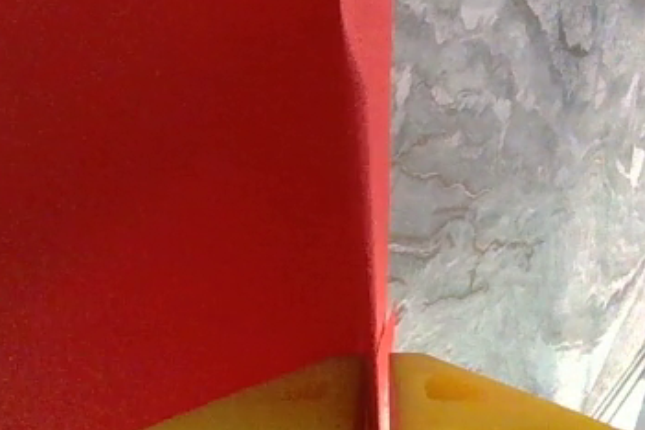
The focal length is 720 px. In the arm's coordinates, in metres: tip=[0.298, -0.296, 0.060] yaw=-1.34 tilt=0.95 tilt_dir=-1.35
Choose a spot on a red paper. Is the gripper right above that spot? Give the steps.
Red paper: at (131, 135)
Going straight down, the gripper lands at: (194, 293)
Gap right in the image ≈ -0.005 m
Gap up in the image ≈ 0.028 m
Image right, in the arm's axes = (cos(yaw), sin(yaw)) = (cos(-1.34), sin(-1.34)) = (0.229, -0.973)
Image up, in the arm's axes = (-sin(yaw), cos(yaw)) = (0.973, 0.229)
Move = gap right × image right + gap up × image up = -0.005 × (0.229, -0.973) + 0.028 × (0.973, 0.229) = (0.026, 0.011) m
New position = tip + move = (0.298, -0.296) + (0.026, 0.011) = (0.324, -0.285) m
Distance to move = √(0.026² + 0.011²) = 0.028 m
Lined up (within 0.02 m)? 0.028 ≥ 0.02, so no
